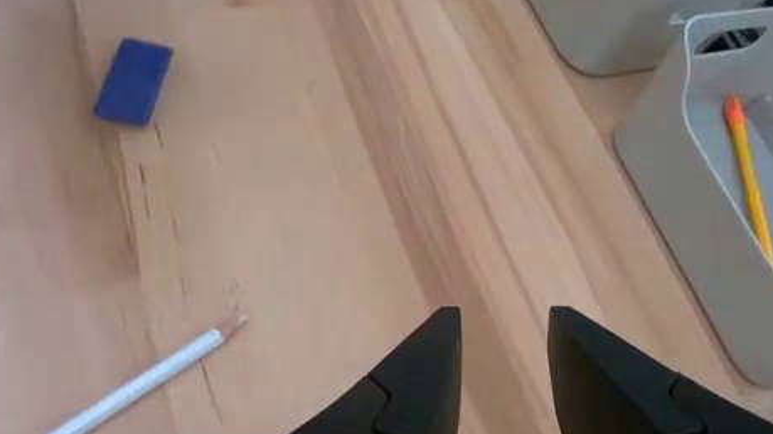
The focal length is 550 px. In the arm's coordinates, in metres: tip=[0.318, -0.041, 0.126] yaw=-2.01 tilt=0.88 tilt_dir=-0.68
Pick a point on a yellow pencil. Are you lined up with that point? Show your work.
Yellow pencil: at (731, 106)
Where the gripper would land, going straight down: (393, 427)
Error right in the picture ~ 0.217 m
Error up in the picture ~ 0.215 m
Picture right, in the arm's axes = (cos(yaw), sin(yaw)) = (cos(-2.01), sin(-2.01)) = (-0.425, -0.905)
Picture up, in the arm's axes = (-sin(yaw), cos(yaw)) = (0.905, -0.425)
Move = error right * picture right + error up * picture up = 0.217 * (-0.425, -0.905) + 0.215 * (0.905, -0.425) = (0.102, -0.288) m
Target = tip + move = (0.318, -0.041) + (0.102, -0.288) = (0.420, -0.329) m
Length of the move = sqrt(0.102**2 + (-0.288)**2) = 0.306 m
Lined up (within 0.02 m)? 0.306 >= 0.02, so no
